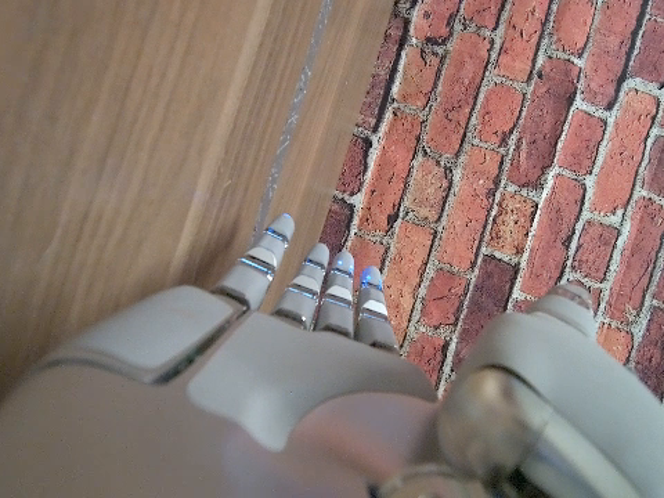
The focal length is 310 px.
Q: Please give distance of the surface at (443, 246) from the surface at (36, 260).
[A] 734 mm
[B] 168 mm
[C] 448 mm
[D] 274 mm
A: C
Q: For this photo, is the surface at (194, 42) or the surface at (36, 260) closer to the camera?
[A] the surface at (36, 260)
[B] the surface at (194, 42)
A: A
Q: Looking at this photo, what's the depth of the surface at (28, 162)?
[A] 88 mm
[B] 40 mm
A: A
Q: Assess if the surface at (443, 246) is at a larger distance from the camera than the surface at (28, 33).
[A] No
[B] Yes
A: B
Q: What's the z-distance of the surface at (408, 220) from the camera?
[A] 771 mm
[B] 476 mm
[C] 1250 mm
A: B
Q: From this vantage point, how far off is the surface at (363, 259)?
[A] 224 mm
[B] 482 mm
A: B
